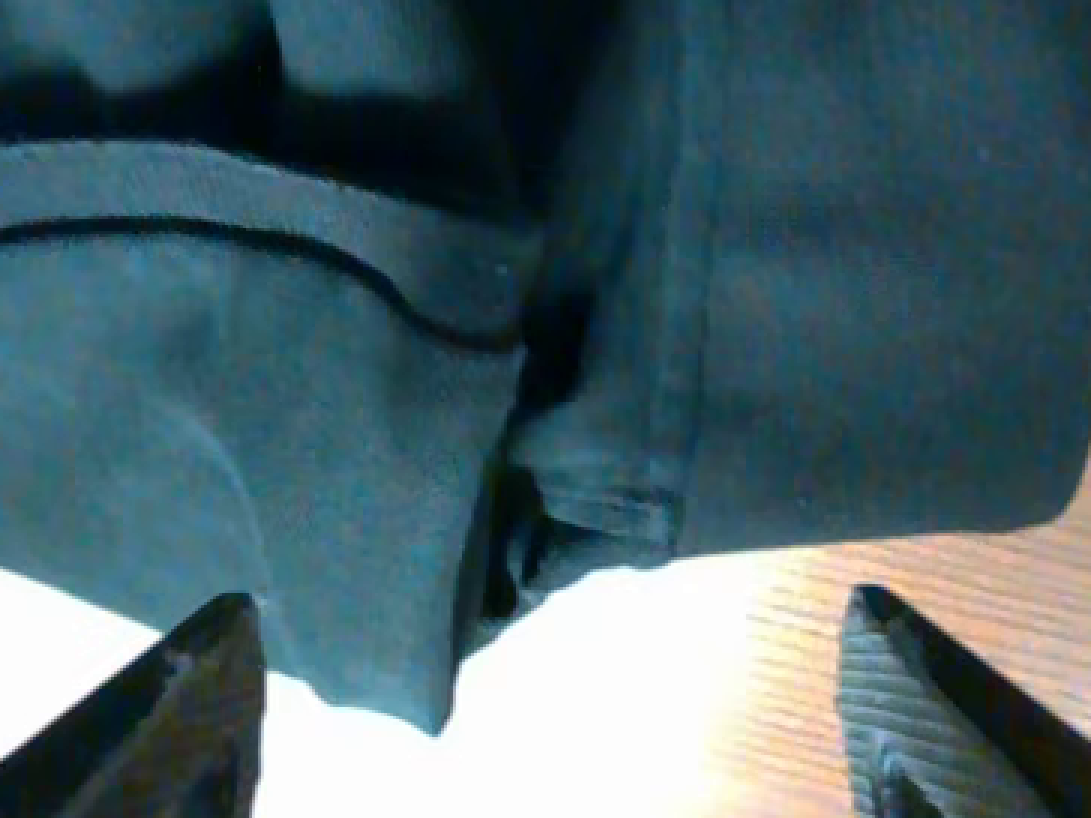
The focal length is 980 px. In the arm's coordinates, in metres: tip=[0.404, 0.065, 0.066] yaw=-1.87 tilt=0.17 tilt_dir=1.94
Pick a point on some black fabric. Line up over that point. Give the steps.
Black fabric: at (370, 199)
Spot straight below the gripper: (608, 304)
Offset right in the picture ≈ -0.033 m
Offset up in the picture ≈ 0.022 m
Picture right, in the arm's axes = (cos(yaw), sin(yaw)) = (cos(-1.87), sin(-1.87)) = (-0.295, -0.956)
Picture up, in the arm's axes = (-sin(yaw), cos(yaw)) = (0.956, -0.295)
Move = offset right * picture right + offset up * picture up = -0.033 * (-0.295, -0.956) + 0.022 * (0.956, -0.295) = (0.031, 0.025) m
Goal = tip + move = (0.404, 0.065) + (0.031, 0.025) = (0.435, 0.090) m
Distance to move = sqrt(0.031^2 + 0.025^2) = 0.040 m
Already lined up (within 0.02 m)? 0.040 >= 0.02, so no
